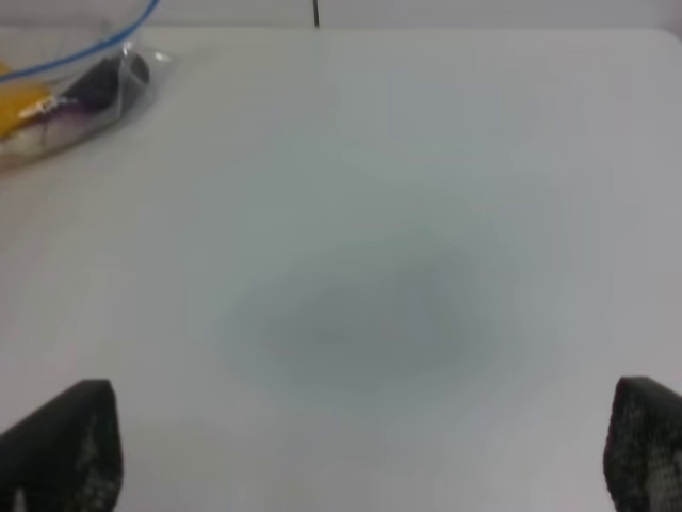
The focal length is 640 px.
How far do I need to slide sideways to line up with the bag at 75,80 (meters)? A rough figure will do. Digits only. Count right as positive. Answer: -0.20
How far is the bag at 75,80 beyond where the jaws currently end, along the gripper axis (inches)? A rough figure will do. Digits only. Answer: 16
